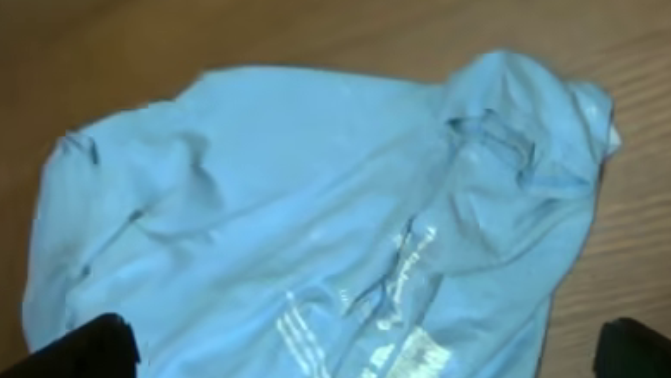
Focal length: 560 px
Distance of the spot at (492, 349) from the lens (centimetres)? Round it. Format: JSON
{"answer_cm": 43}
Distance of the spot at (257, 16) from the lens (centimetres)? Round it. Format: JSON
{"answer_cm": 56}
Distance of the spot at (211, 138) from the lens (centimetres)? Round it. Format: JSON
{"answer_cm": 57}
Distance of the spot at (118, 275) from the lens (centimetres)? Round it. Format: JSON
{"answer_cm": 59}
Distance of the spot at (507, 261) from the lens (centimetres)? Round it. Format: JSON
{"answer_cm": 44}
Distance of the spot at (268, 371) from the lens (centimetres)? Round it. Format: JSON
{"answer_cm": 49}
